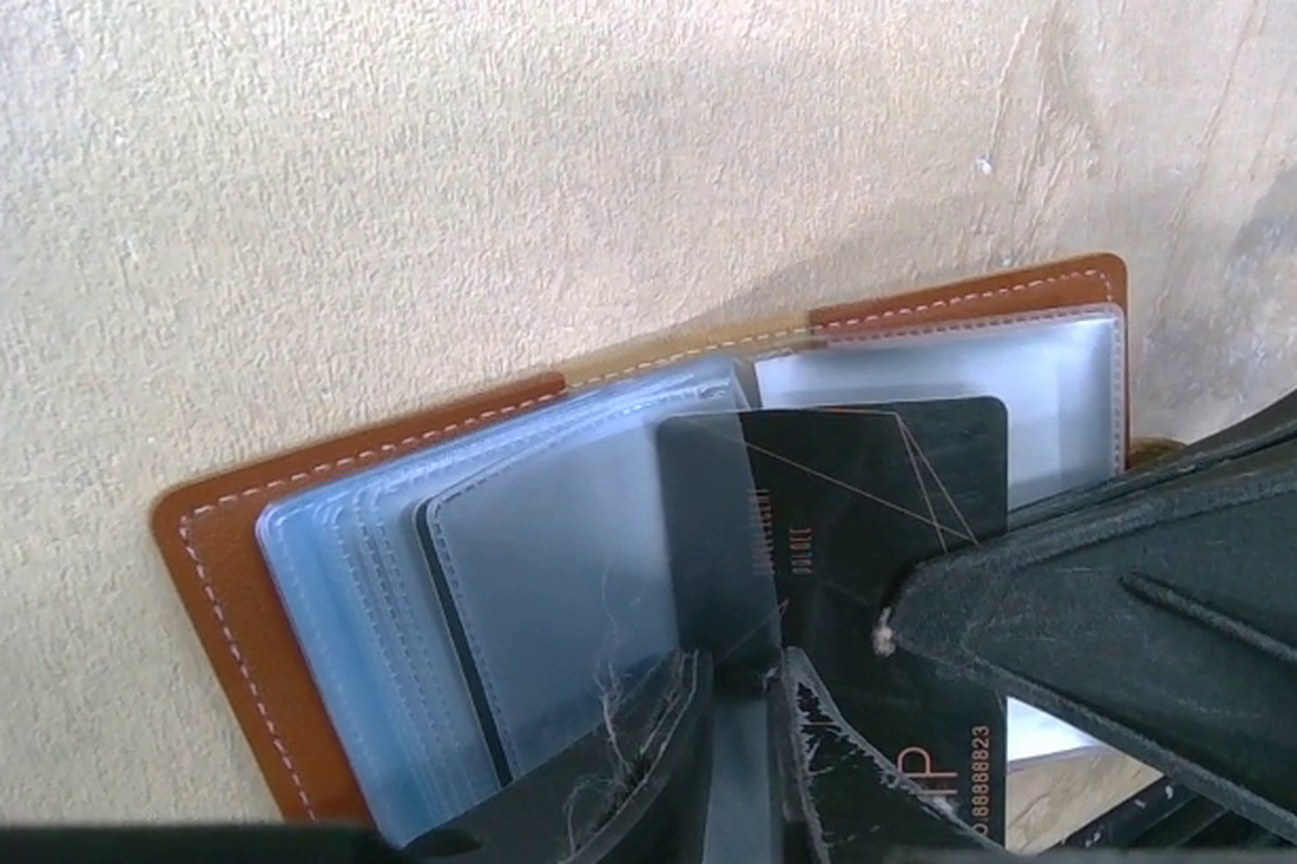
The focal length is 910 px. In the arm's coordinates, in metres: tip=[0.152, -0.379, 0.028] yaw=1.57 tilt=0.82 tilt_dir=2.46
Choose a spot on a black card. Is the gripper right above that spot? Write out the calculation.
Black card: pixel (877, 476)
Spot straight below the gripper: (728, 664)
Offset right in the image ≈ 0.020 m
Offset up in the image ≈ 0.032 m
Image right, in the arm's axes = (cos(yaw), sin(yaw)) = (cos(1.57), sin(1.57)) = (0.001, 1.000)
Image up, in the arm's axes = (-sin(yaw), cos(yaw)) = (-1.000, 0.001)
Move = offset right × image right + offset up × image up = 0.020 × (0.001, 1.000) + 0.032 × (-1.000, 0.001) = (-0.032, 0.020) m
Goal = tip + move = (0.152, -0.379) + (-0.032, 0.020) = (0.120, -0.359) m
Distance to move = √((-0.032)² + 0.020²) = 0.038 m
Lined up (within 0.02 m)? 0.038 ≥ 0.02, so no
